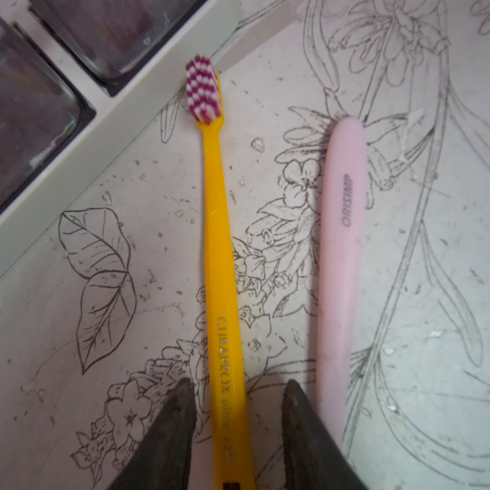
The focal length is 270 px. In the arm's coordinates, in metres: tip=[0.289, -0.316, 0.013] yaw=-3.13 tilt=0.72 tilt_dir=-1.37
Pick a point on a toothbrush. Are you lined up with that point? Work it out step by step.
Toothbrush: at (343, 198)
Going straight down, the gripper lands at: (239, 395)
Gap right in the image: about 0.039 m
Gap up in the image: about 0.063 m
Image right, in the arm's axes = (cos(yaw), sin(yaw)) = (cos(-3.13), sin(-3.13)) = (-1.000, -0.012)
Image up, in the arm's axes = (-sin(yaw), cos(yaw)) = (0.012, -1.000)
Move = gap right * image right + gap up * image up = 0.039 * (-1.000, -0.012) + 0.063 * (0.012, -1.000) = (-0.038, -0.063) m
New position = tip + move = (0.289, -0.316) + (-0.038, -0.063) = (0.251, -0.379) m
Length of the move = sqrt((-0.038)^2 + (-0.063)^2) = 0.074 m
Lined up (within 0.02 m)? 0.074 >= 0.02, so no
